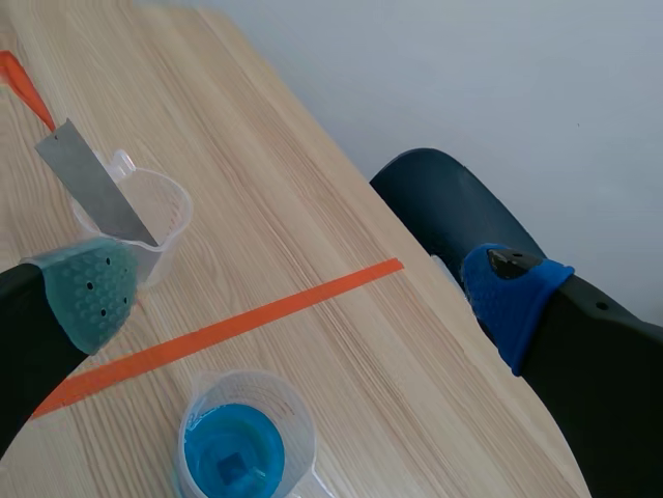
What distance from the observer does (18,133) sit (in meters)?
0.44

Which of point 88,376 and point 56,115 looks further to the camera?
point 56,115

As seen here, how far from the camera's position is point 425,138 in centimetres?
116.4

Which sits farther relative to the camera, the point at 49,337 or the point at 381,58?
the point at 381,58

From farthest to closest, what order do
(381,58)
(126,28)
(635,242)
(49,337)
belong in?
(635,242), (381,58), (126,28), (49,337)

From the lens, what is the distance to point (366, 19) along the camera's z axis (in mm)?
953

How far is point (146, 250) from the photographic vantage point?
0.32 metres

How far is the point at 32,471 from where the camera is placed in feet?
0.91

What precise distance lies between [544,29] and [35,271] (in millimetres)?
1128

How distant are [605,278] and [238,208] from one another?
145.2 cm

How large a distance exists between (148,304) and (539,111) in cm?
107.9

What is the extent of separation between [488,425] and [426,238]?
309 millimetres

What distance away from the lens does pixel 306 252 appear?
512 millimetres

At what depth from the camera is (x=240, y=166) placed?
560mm

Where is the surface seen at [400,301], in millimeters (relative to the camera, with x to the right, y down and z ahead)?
(81, 70, 526)

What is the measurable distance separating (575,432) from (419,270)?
50.7 cm

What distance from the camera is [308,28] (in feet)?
3.22

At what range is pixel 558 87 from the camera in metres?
1.02

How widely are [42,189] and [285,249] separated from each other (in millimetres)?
263

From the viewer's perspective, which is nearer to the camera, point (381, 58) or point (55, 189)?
point (55, 189)

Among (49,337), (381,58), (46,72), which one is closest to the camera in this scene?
(49,337)

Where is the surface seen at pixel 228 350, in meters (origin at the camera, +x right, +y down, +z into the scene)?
(-0.106, 0.099, 0.390)

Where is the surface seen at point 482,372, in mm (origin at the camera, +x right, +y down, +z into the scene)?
(182, 159, 509)
